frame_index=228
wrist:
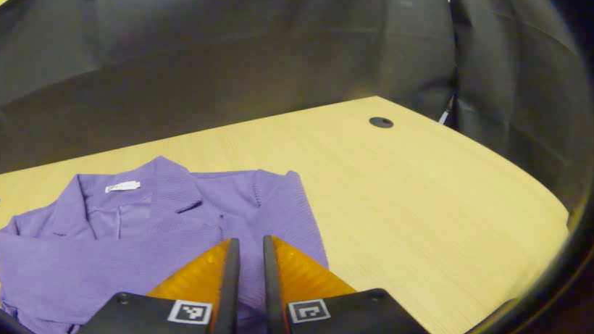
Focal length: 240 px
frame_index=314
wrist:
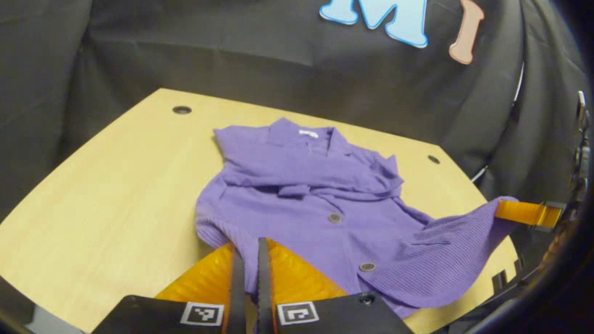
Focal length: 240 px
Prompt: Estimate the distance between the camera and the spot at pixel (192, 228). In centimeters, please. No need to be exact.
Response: Around 32 cm.

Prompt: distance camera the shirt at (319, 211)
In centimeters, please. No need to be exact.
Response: About 41 cm.

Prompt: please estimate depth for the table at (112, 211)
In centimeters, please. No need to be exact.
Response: Estimated at 28 cm.

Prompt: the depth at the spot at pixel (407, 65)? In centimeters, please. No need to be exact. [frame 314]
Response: I'd say 67 cm.

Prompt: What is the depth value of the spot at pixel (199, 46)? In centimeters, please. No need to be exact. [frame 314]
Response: I'd say 63 cm.

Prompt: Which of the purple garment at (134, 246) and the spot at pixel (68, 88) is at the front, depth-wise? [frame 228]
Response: The purple garment at (134, 246) is in front.

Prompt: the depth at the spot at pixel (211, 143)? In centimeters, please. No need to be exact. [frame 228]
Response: Its depth is about 39 cm.

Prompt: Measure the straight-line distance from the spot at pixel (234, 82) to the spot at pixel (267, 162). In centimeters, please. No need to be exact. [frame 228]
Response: Approximately 19 cm.

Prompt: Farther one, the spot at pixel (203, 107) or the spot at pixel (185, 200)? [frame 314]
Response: The spot at pixel (203, 107) is the more distant one.

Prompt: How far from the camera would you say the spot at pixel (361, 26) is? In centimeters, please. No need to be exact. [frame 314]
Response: It's 60 cm away.

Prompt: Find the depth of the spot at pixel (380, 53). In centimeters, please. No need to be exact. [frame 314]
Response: It's 66 cm away.

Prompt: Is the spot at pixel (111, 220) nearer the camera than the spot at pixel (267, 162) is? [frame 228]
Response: yes

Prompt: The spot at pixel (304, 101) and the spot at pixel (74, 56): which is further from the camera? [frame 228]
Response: Looks like the spot at pixel (304, 101).

